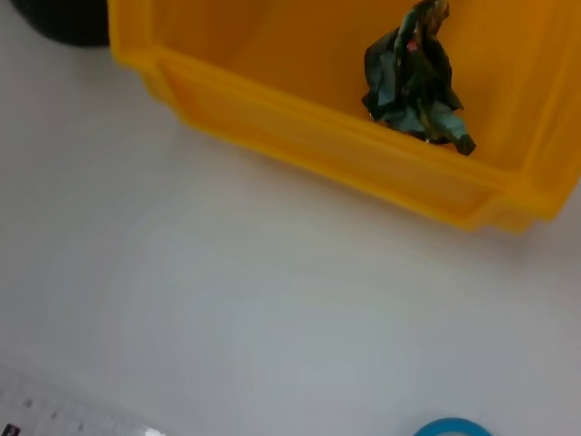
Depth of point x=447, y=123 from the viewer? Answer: 22.0 cm.
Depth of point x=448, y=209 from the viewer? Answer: 20.8 cm.
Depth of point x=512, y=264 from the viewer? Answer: 23.6 cm.
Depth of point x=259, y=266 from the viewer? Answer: 24.1 cm.
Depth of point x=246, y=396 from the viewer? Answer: 22.5 cm.
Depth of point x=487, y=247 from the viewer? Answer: 23.8 cm.
